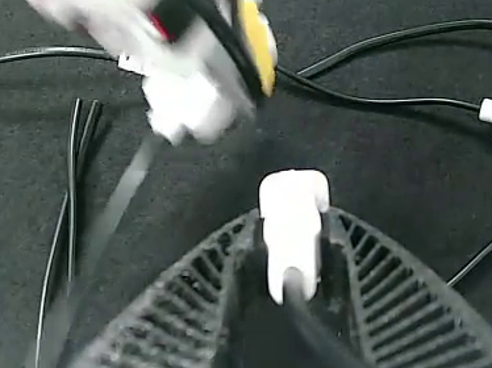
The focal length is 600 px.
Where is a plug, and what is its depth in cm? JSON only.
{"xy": [292, 210], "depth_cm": 13.1}
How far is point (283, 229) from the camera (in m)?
0.127
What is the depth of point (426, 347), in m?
0.090
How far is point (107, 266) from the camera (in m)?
0.248
